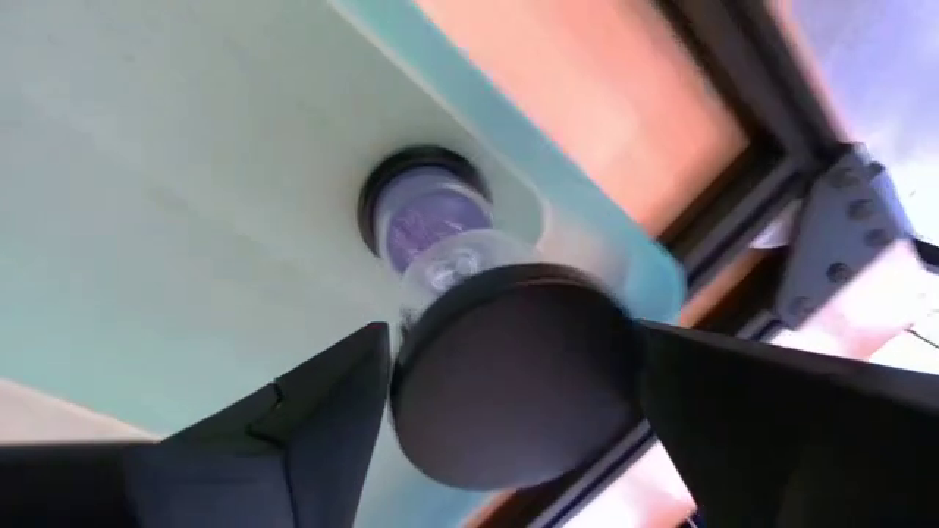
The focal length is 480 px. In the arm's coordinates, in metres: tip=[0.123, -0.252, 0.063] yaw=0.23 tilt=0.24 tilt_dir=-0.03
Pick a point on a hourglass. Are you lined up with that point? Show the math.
Hourglass: at (468, 330)
Where the gripper would land: (513, 343)
Error right in the picture ≈ -0.017 m
Error up in the picture ≈ 0.021 m
Picture right, in the arm's axes = (cos(yaw), sin(yaw)) = (cos(0.23), sin(0.23)) = (0.974, 0.228)
Picture up, in the arm's axes = (-sin(yaw), cos(yaw)) = (-0.228, 0.974)
Move = error right * picture right + error up * picture up = -0.017 * (0.974, 0.228) + 0.021 * (-0.228, 0.974) = (-0.021, 0.017) m
Target = tip + move = (0.123, -0.252) + (-0.021, 0.017) = (0.102, -0.235) m
Distance to move = sqrt((-0.021)^2 + 0.017^2) = 0.027 m
Lined up (within 0.02 m)? 0.027 >= 0.02, so no
